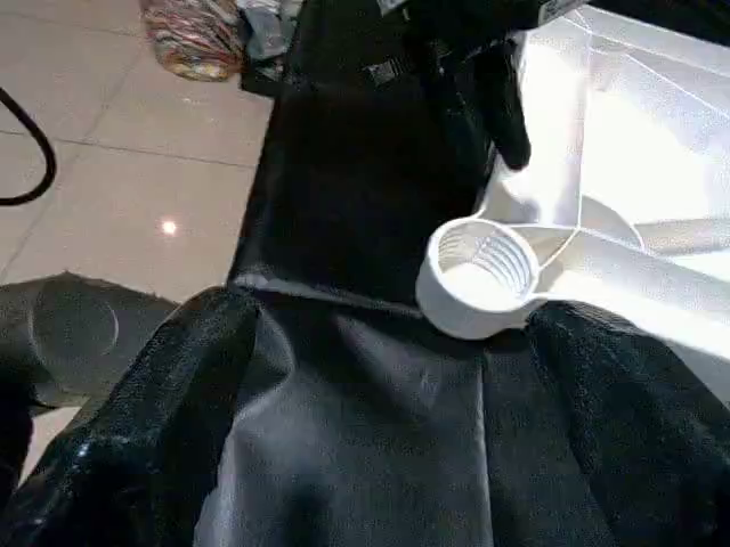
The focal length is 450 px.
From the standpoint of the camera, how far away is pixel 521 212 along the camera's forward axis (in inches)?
9.65

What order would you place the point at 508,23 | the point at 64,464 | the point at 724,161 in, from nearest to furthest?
the point at 64,464 < the point at 508,23 < the point at 724,161

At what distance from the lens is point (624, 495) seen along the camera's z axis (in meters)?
0.07

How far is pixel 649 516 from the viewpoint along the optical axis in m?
0.06

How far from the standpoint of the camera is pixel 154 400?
0.214ft

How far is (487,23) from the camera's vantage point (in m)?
0.21

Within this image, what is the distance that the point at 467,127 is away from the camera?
0.25 m

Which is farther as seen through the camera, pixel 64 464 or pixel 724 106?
pixel 724 106

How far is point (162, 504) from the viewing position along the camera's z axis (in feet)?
0.21

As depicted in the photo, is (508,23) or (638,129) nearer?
(508,23)

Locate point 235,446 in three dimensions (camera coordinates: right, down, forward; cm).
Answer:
(-5.4, 7.1, 18.7)

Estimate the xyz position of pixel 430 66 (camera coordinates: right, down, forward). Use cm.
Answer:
(3.5, -11.2, 23.8)

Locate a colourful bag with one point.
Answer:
[199,35]

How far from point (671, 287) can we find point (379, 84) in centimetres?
25.1

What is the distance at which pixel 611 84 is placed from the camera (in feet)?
1.19

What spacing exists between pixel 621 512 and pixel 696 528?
12mm

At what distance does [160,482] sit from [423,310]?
0.18 metres

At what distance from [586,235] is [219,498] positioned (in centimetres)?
19.2
